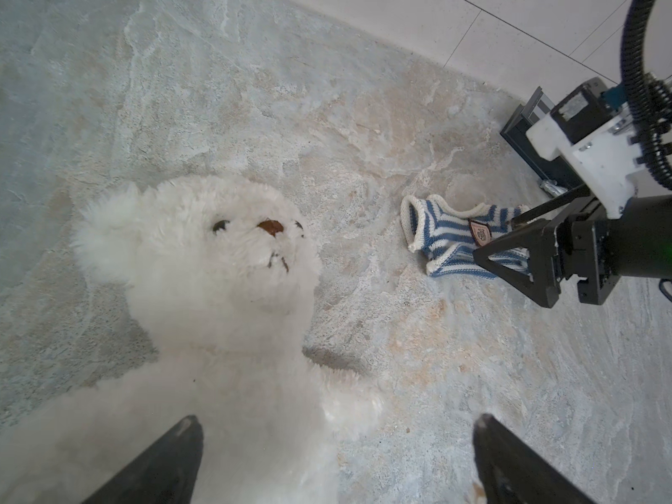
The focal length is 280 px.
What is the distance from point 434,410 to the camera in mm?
255

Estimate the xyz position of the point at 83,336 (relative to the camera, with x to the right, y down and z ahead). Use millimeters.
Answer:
(-168, 53, 184)

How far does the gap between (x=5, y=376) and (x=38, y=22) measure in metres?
0.28

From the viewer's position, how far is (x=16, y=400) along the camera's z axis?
161 millimetres

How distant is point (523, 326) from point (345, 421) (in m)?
0.27

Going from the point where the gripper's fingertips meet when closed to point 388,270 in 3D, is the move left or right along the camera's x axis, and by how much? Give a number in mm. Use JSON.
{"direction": "right", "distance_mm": 55}

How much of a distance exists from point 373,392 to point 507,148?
0.45 meters

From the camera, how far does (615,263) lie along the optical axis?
216 mm

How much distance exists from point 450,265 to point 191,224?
0.26 meters

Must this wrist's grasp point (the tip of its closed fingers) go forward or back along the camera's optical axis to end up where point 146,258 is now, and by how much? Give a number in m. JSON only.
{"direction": "forward", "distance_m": 0.087}

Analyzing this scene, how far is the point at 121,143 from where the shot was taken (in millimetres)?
243

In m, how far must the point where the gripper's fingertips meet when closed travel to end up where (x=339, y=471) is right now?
0.15

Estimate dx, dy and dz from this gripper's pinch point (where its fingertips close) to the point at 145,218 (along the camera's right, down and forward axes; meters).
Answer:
(-0.122, -0.076, 0.092)

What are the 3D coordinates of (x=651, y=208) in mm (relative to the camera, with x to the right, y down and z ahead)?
(222, -28, 200)

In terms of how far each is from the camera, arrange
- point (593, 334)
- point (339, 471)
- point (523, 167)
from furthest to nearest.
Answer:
point (523, 167) → point (593, 334) → point (339, 471)

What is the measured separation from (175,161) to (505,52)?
0.57 m

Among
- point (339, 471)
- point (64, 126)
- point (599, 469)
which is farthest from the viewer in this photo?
point (599, 469)

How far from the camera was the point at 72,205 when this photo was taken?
0.693ft

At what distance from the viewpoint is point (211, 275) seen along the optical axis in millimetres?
176

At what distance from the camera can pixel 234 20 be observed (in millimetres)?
348

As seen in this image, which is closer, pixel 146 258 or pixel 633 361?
pixel 146 258

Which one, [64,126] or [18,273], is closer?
[18,273]

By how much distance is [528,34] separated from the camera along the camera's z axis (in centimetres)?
49.6

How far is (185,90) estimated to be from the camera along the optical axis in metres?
0.29

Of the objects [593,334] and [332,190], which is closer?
[332,190]

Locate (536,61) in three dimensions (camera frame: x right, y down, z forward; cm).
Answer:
(36.7, -32.4, 53.6)

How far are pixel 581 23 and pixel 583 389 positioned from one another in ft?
1.77
